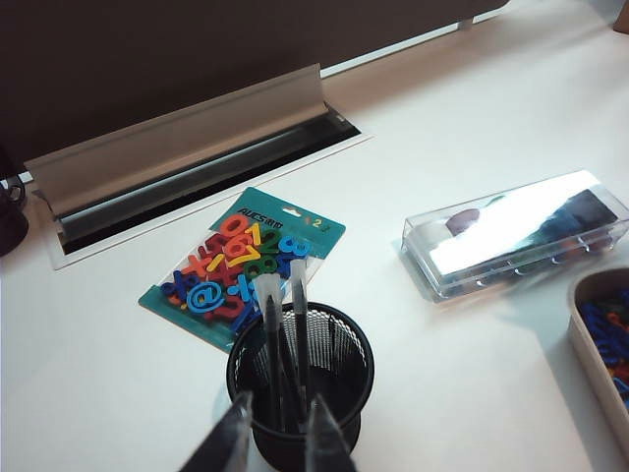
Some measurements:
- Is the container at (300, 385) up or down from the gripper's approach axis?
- down
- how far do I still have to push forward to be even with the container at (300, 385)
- roughly 15.3 centimeters
